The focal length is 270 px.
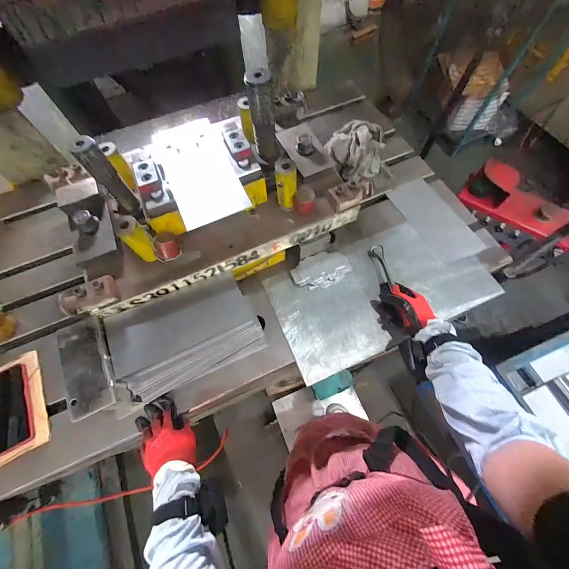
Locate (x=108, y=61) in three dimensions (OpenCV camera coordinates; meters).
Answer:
(-0.193, -0.245, 0.297)

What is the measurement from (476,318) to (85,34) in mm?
1959

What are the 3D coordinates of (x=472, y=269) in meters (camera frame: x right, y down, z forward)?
(0.442, -0.035, 0.635)

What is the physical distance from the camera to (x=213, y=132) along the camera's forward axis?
22.26 inches

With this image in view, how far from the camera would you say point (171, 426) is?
48.8cm

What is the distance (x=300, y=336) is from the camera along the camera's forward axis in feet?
1.962

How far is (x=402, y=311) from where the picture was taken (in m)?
0.544

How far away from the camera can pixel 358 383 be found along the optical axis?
1.388 meters

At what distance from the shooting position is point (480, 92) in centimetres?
178.8

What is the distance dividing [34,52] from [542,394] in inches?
68.52

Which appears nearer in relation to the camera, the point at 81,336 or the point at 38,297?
the point at 81,336

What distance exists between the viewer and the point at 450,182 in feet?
7.649

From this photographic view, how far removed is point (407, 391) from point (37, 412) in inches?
57.44

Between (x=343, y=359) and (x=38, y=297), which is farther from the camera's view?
(x=38, y=297)

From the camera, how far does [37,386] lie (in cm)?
57.6

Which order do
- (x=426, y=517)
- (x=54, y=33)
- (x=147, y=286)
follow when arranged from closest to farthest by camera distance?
(x=426, y=517)
(x=54, y=33)
(x=147, y=286)

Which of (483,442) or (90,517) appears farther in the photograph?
(90,517)

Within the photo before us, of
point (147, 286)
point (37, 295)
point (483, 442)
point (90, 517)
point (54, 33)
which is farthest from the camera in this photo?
point (90, 517)

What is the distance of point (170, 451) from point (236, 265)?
0.351 meters

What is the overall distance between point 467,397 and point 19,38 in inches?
25.56

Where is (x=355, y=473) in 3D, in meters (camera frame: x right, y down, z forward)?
(0.105, 0.280, 0.400)

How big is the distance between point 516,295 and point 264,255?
1808 millimetres

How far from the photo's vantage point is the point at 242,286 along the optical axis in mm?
634
